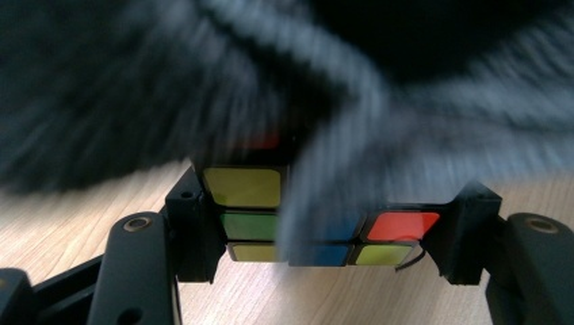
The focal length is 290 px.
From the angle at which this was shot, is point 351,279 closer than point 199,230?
No

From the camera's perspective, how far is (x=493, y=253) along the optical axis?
0.223ft

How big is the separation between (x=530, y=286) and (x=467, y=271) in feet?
0.082

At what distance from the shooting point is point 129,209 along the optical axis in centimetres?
18.0

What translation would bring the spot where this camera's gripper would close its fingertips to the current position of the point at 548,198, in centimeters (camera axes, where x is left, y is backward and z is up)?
(-11.4, -2.4, -0.9)

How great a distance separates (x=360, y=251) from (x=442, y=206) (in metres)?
0.029

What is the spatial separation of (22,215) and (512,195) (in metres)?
0.289

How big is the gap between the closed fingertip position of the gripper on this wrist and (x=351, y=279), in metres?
0.055

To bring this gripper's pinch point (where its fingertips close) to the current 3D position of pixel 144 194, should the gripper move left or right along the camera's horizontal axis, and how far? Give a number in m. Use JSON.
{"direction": "left", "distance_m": 0.099}

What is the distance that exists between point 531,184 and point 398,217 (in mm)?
114

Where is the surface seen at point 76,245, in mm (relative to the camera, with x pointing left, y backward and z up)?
(125, -173, -49)

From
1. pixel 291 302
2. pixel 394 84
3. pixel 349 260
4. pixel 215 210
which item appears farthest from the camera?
pixel 291 302

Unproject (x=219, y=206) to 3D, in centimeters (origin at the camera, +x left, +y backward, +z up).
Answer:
(1.7, -7.4, -1.1)

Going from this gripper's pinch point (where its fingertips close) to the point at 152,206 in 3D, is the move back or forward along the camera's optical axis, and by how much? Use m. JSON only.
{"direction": "forward", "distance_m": 0.064}

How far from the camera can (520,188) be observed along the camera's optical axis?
5.60 inches

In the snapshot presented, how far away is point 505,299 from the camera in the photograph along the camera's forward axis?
6.3 cm

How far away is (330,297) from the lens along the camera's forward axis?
0.133 m

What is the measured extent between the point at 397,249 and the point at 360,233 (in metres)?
0.017

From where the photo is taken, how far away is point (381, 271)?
0.135 metres

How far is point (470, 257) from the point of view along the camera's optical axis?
0.237 feet

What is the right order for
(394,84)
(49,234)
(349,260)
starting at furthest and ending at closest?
1. (49,234)
2. (349,260)
3. (394,84)

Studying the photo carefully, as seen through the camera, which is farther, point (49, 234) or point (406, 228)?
point (49, 234)

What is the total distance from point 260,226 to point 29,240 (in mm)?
187

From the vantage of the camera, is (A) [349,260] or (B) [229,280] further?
(B) [229,280]

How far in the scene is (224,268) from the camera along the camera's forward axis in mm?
149

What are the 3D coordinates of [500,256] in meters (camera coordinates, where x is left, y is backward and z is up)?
(-0.048, -0.066, -0.021)

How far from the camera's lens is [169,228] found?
7.2 cm
